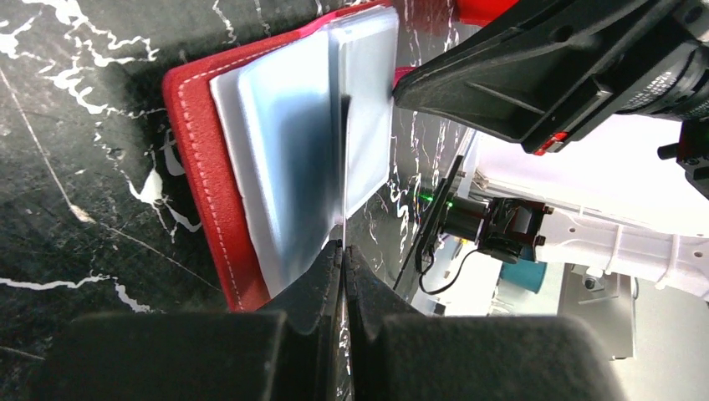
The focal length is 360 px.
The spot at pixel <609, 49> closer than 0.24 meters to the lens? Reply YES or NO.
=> YES
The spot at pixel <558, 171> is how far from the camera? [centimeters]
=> roughly 77.8 centimeters
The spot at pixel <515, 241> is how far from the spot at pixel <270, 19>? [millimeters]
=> roughly 453 millimeters
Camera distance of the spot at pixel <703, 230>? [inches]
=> roughly 29.1 inches
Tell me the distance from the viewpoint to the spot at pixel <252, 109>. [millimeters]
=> roughly 106 millimeters
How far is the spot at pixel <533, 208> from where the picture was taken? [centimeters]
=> roughly 49.7 centimeters
